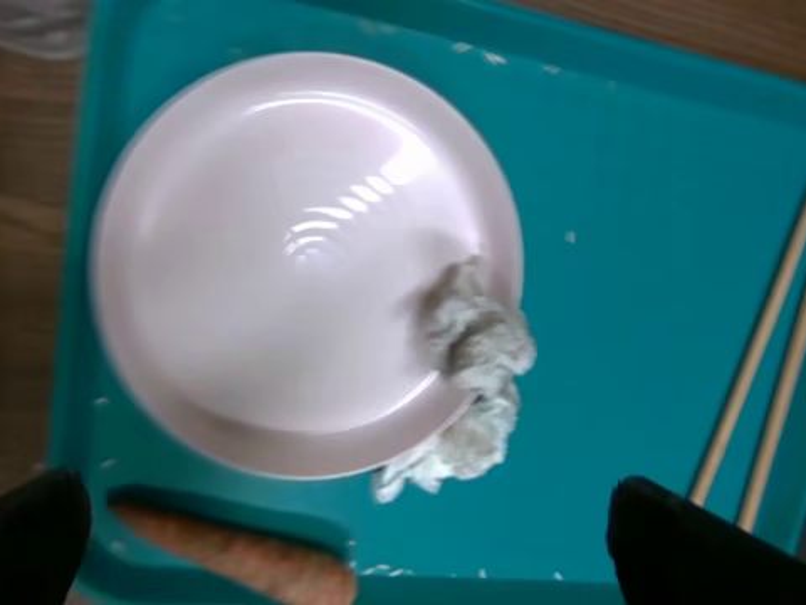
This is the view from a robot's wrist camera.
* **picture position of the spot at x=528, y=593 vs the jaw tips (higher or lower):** lower
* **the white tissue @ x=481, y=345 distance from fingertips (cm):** 15
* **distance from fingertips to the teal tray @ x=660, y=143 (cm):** 27
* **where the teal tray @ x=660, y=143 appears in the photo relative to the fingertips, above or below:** above
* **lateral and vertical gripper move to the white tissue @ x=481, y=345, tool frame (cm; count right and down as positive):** [6, 5]
